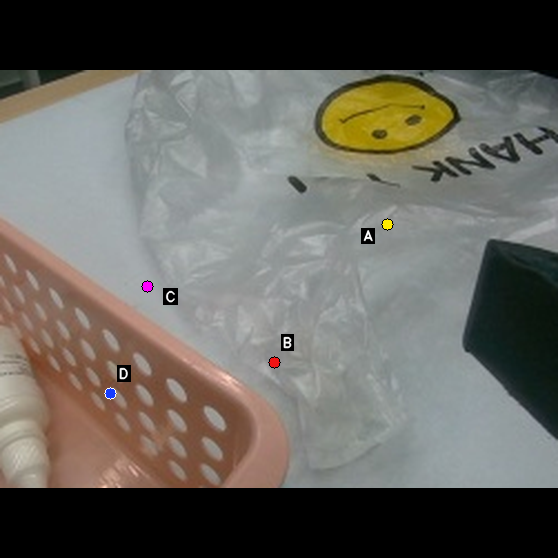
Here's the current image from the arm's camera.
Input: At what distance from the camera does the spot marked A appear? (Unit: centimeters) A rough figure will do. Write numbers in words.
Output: thirty-four centimetres
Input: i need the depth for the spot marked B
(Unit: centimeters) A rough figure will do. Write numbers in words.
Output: twenty-four centimetres
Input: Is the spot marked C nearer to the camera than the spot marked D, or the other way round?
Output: the spot marked D
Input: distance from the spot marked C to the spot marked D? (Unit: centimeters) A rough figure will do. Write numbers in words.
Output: ten centimetres
